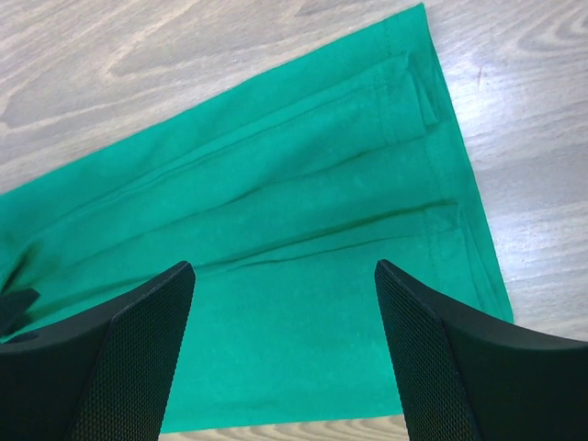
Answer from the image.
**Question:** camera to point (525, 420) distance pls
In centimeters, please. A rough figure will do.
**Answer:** About 6 centimeters.

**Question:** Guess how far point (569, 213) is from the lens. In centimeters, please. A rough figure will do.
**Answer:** About 20 centimeters.

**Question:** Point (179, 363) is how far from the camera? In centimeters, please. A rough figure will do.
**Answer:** About 28 centimeters.

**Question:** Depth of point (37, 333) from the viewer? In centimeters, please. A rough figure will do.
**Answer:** About 8 centimeters.

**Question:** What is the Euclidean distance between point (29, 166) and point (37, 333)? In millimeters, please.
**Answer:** About 254 millimeters.

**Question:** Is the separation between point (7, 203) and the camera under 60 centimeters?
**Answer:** Yes.

